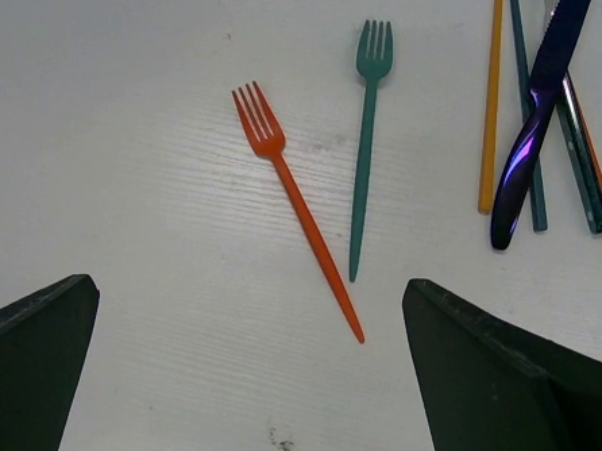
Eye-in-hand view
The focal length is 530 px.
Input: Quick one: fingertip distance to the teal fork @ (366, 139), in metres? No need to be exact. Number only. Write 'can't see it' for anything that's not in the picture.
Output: 0.21
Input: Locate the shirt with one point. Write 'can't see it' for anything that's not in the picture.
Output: can't see it
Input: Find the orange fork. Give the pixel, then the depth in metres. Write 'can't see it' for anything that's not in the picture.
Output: (298, 205), 0.33 meters
